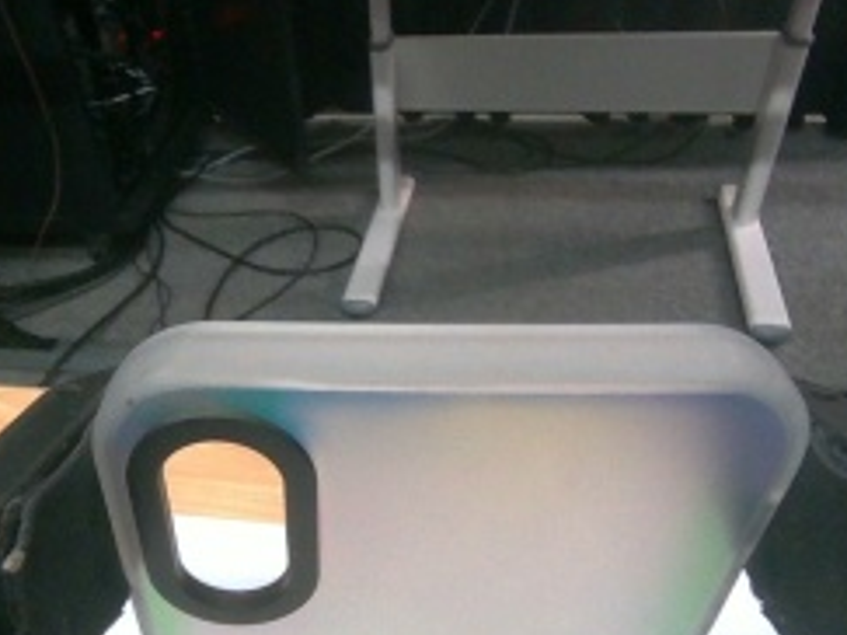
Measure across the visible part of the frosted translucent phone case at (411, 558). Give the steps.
Real size ≈ 6.1 cm
Edges: (123, 558), (744, 558)
Size in the image = 744 − 123 = 621 px
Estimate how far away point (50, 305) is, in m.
1.578
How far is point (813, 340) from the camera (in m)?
1.327
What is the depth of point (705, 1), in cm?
156.9
